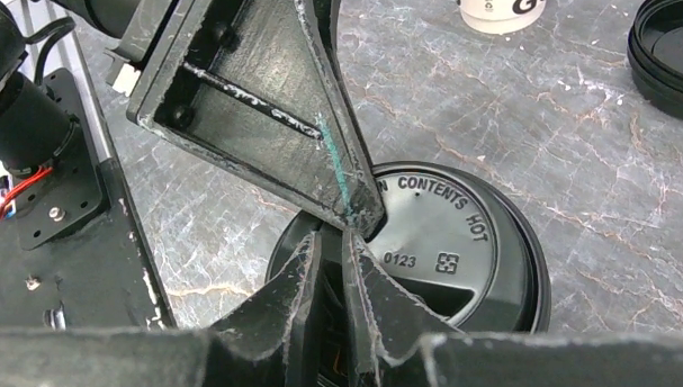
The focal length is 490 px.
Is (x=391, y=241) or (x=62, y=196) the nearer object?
(x=391, y=241)

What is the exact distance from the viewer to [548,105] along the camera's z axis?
0.308 meters

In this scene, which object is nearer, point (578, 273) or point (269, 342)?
point (269, 342)

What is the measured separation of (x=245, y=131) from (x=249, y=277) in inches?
6.33

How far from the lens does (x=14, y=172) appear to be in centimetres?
38.8

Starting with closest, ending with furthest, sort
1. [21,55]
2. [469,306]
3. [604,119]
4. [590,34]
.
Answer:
[469,306] < [604,119] < [590,34] < [21,55]

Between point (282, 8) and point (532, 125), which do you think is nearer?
point (282, 8)

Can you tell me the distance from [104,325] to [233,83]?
0.227 m

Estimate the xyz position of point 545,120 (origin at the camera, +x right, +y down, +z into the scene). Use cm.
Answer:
(12.7, -4.5, 30.2)

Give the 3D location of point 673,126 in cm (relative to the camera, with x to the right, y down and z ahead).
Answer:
(19.0, -3.8, 27.8)

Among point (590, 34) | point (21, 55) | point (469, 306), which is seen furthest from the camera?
point (21, 55)

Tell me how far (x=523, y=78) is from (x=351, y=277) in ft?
0.858

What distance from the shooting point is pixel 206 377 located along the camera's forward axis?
40 millimetres

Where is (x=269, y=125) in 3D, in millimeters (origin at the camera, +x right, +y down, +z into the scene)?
(-24, -22, 160)

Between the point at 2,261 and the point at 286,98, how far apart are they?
0.318 metres

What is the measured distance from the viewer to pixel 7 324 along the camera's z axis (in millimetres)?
326

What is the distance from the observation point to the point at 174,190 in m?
0.356

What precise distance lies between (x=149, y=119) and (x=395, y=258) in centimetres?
8.9

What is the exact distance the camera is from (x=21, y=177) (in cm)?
39.0

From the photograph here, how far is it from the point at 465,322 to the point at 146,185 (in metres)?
0.294

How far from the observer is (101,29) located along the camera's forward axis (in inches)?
7.62

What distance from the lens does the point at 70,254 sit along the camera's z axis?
1.135ft

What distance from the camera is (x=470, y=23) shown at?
0.357 m
